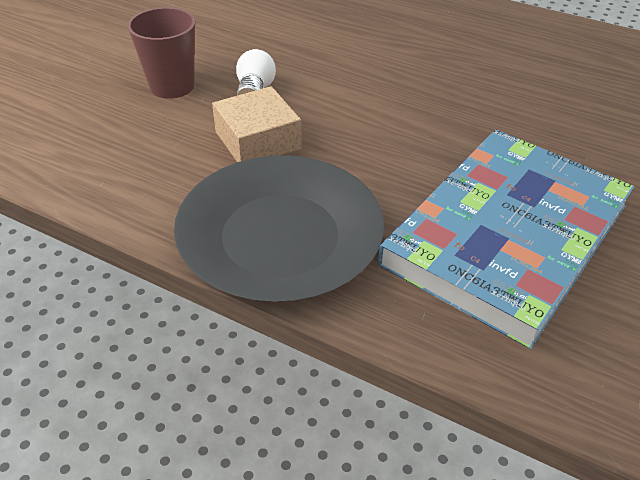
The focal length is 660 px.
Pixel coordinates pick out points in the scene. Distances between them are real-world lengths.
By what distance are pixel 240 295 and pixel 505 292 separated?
20.2 cm

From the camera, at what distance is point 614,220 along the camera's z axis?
59.7cm

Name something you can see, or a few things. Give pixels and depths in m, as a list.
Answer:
- book [507, 234]: 0.550 m
- bulb [254, 71]: 0.702 m

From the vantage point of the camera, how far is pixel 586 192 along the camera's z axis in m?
0.588

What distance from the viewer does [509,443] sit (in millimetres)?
469

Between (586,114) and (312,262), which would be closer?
(312,262)

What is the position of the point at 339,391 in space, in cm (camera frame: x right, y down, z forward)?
(3.9, 29.9, 131.2)

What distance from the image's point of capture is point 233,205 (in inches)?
23.53

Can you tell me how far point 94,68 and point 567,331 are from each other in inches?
23.02

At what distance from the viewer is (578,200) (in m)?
0.580

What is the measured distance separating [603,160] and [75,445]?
1.033 meters

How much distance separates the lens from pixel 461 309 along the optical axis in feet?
1.717

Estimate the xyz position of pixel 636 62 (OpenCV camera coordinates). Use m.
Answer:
(0.377, -0.211, 0.791)

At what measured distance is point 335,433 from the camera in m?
1.249

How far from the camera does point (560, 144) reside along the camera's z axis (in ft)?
2.220

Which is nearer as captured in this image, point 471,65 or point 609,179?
point 609,179

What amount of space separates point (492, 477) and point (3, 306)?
1072 millimetres

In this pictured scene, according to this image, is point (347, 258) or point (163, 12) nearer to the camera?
point (347, 258)
